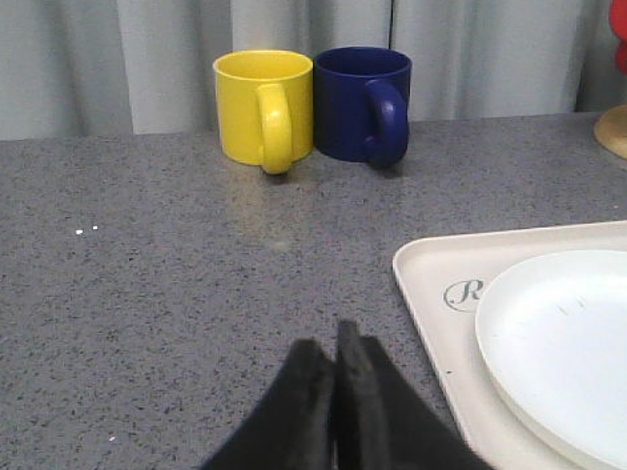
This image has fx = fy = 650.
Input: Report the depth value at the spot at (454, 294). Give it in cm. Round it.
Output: Approx. 42 centimeters
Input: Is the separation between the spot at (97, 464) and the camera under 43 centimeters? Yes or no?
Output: Yes
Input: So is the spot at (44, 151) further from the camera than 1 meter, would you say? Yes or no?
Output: No
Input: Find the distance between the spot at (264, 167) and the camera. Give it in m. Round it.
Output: Approx. 0.55 meters
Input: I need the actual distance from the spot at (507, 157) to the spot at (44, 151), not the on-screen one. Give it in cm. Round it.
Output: Approx. 43 centimeters
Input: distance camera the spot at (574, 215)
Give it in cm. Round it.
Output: Approx. 51 centimeters
